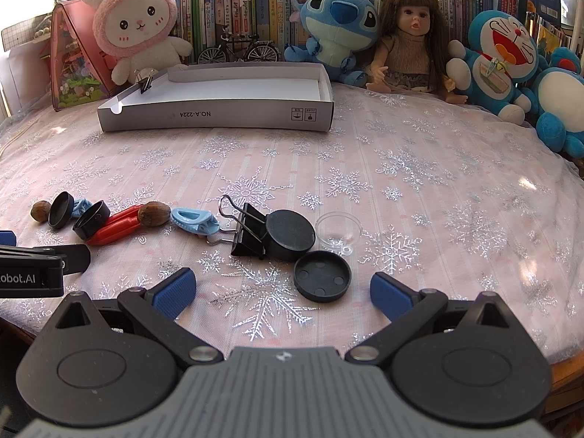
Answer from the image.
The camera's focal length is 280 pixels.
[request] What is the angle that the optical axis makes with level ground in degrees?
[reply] about 45°
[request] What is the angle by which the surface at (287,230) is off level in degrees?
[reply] about 20°
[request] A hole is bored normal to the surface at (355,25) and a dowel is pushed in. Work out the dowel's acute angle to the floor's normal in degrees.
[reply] about 85°
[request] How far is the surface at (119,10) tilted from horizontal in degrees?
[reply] about 87°
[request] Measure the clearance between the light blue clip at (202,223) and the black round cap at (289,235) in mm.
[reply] about 32 mm
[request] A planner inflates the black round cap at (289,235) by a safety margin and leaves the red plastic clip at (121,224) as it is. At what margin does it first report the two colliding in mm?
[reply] about 90 mm
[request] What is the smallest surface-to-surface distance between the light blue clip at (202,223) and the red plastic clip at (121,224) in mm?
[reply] about 24 mm
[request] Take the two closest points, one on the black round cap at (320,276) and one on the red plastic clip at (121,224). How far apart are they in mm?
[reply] about 111 mm
